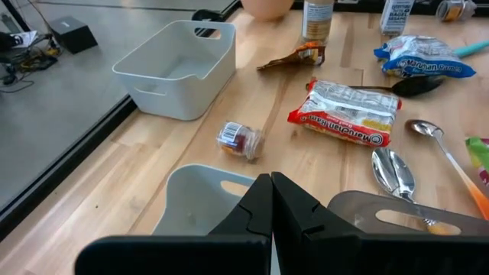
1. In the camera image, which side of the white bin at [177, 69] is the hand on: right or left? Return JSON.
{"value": "right"}
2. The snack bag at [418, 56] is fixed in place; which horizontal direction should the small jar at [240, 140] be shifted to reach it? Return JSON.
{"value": "right"}
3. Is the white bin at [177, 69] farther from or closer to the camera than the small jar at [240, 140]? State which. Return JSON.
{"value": "farther"}
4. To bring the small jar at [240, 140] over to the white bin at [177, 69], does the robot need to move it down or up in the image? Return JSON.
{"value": "up"}
